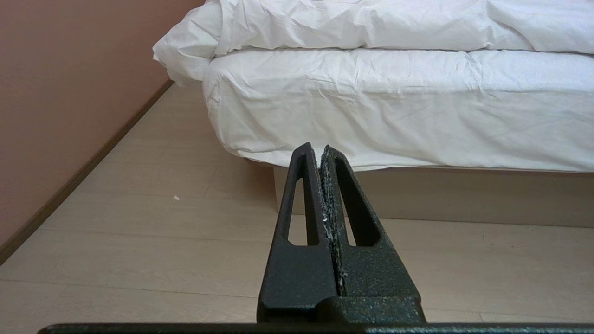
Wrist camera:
Point [97, 60] lies at a distance from the duvet at [371, 23] of about 125.0 centimeters.
Of point [520, 148] and point [20, 170], the one with the larger depth is point [20, 170].
The depth of point [187, 246] is 101.6 centimeters.
The depth at the duvet at [371, 23] is 73.4 centimeters.
